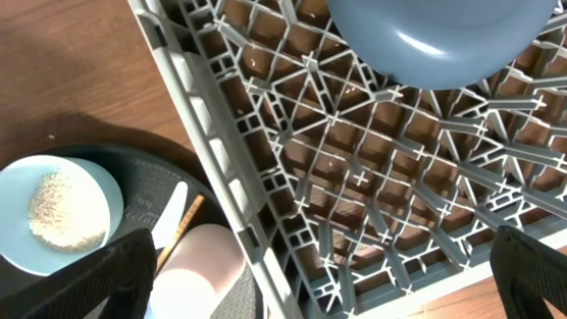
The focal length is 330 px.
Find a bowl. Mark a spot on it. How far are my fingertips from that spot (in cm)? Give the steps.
Where the fingertips would meet: at (322, 255), depth ≈ 9.5 cm
Bowl: at (441, 13), depth ≈ 24.4 cm
Forward = object depth - fingertip depth = 24.4 - 9.5 = 14.9 cm
Right of the fingertips ≈ 8.7 cm
Down from the fingertips ≈ -12.4 cm
Total distance = √(forward² + right² + down²) = √(14.9² + 8.7² + (-12.4)²) = 21.2 cm
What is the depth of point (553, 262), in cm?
7.3
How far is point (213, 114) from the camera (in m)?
0.30
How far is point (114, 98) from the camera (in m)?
0.36
